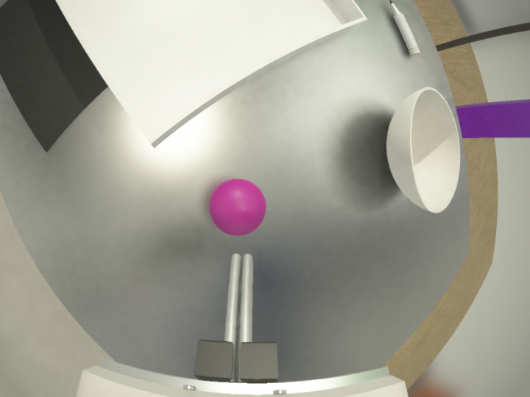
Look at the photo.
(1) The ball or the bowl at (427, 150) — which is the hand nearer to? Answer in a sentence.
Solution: Between the ball and the bowl, the closer to the fingers is the ball.
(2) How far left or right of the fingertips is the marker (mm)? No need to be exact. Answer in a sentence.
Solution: Measured sideways from the fingers, the position of the marker is 246 mm right.
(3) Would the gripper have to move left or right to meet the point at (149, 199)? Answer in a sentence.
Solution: In the photo, the point at (149, 199) is found to the left of the gripper.
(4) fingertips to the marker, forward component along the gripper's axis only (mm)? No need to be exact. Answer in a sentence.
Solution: The approach depth from the fingertips to the marker is about 280 mm.
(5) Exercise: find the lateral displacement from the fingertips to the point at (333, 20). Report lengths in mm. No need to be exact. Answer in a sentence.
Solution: The side-to-side move that centers the gripper on the point at (333, 20) is 100 mm right.
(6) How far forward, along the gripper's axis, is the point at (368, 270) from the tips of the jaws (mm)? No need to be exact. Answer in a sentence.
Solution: The gripper's remaining advance to be level with the point at (368, 270) is 77 mm.
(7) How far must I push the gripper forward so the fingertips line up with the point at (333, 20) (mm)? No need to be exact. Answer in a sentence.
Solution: The point at (333, 20) lies ahead of the gripper tips, along the gripper axis, by 216 mm.
